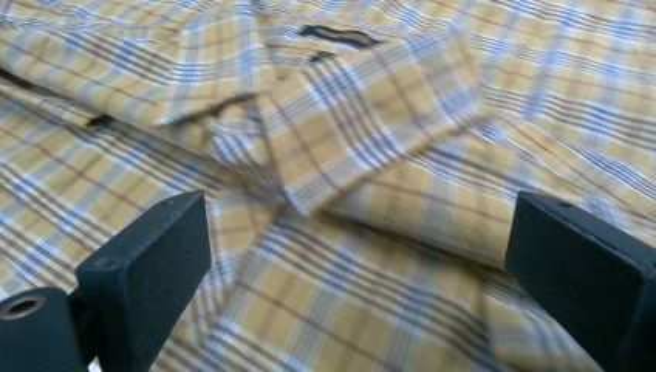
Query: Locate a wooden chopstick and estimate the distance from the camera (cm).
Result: no wooden chopstick visible
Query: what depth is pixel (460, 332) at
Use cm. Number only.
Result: 12.2
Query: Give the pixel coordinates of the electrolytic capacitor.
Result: not found
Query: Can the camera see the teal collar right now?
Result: no
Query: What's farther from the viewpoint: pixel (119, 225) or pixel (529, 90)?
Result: pixel (529, 90)
